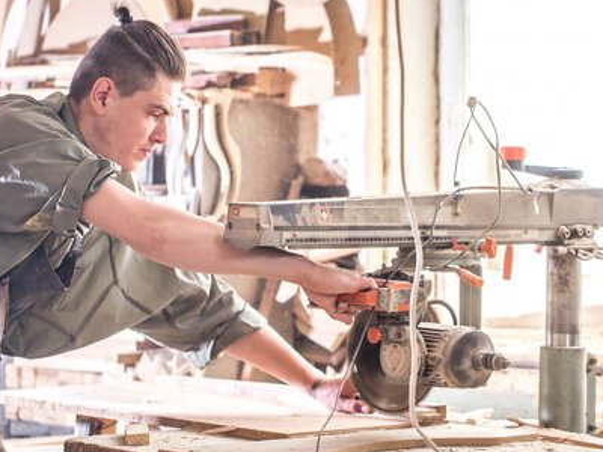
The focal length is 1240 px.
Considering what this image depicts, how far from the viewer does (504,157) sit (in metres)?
2.68

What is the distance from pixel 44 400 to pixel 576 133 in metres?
1.81

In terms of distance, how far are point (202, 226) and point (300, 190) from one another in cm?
192

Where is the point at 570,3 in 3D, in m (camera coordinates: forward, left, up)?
(3.73, -0.82, 0.68)

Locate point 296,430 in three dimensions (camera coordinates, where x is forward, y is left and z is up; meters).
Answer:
(2.41, 0.01, -0.40)

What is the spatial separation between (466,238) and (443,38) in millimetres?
1716

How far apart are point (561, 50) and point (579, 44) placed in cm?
6

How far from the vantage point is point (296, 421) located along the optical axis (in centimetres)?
259

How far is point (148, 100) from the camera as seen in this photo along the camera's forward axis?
275 cm

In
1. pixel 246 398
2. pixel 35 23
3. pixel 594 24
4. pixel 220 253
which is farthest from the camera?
pixel 35 23

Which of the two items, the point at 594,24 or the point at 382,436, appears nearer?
the point at 382,436

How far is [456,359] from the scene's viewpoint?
2327mm

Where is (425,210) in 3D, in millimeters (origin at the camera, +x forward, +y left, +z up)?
(2386, -241, 31)

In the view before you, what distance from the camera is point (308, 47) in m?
4.17

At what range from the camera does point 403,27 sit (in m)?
3.97

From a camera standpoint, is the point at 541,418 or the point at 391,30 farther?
the point at 391,30

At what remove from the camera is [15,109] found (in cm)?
255

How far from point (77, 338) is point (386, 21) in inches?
65.3

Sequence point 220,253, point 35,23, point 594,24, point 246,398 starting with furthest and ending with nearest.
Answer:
point 35,23 > point 594,24 > point 246,398 > point 220,253

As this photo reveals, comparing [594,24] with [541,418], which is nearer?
[541,418]

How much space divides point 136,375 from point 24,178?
2.03 metres

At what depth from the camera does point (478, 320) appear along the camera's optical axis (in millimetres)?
2715

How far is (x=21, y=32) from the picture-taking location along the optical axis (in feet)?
16.3
